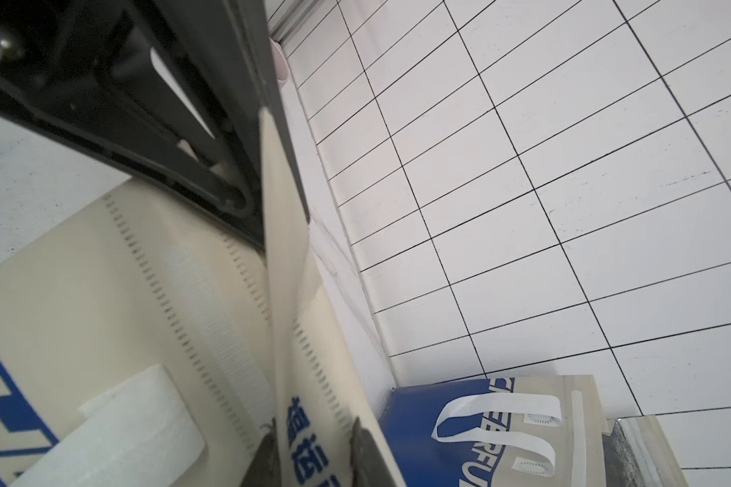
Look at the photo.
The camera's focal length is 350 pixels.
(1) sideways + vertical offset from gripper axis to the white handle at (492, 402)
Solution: It's 204 mm right and 243 mm down.
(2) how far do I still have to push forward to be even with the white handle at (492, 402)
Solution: Still 233 mm.
